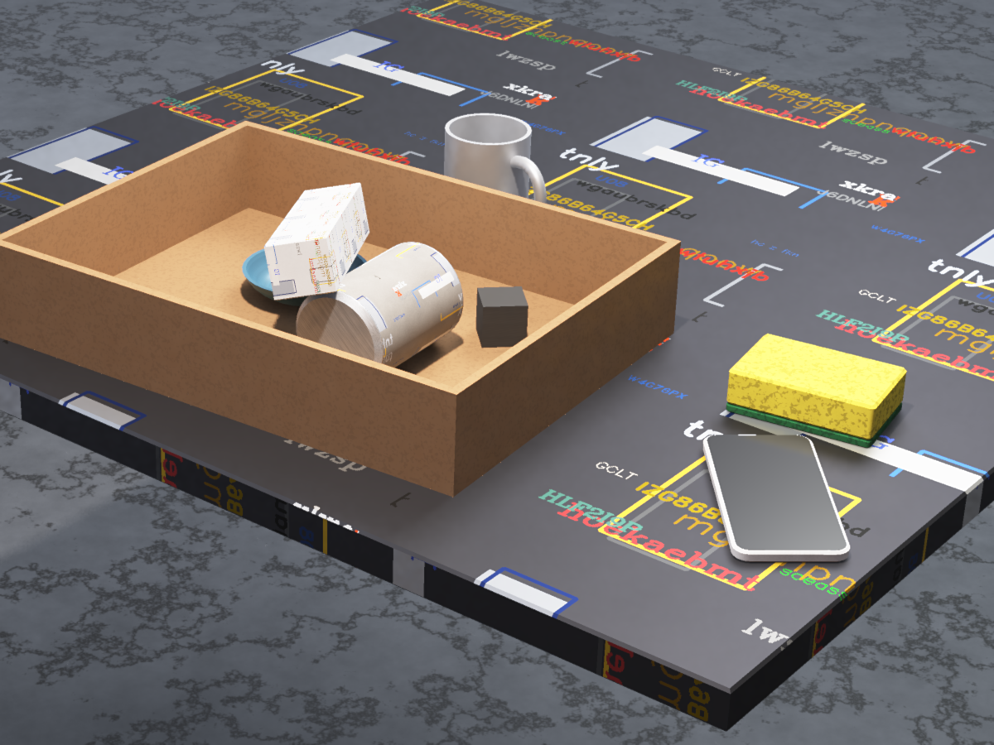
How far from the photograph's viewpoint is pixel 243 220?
1901mm

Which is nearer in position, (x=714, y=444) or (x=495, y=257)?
(x=714, y=444)

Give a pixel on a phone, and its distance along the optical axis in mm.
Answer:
(774, 499), 1517 mm

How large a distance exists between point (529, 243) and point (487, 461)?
283 millimetres

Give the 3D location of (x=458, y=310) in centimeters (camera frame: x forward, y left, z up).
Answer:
(168.7, 2.8, 4.5)

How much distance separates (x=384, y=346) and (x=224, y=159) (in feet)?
1.104

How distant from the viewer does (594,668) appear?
54.99 inches

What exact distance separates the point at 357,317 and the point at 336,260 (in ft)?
0.150

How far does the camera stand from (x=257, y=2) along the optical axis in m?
4.680

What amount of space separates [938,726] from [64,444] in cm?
118.8

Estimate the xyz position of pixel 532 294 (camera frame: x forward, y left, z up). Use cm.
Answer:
(179.5, -2.7, 6.0)

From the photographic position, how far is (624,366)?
1691 mm

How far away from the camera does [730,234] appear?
1918 mm

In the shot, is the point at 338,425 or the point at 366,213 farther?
the point at 366,213

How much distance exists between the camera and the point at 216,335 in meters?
1.583

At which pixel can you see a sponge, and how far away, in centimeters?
(816,390), 160.4 centimeters

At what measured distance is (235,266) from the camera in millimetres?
1820

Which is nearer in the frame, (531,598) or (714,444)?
(531,598)

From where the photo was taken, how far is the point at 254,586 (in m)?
2.757
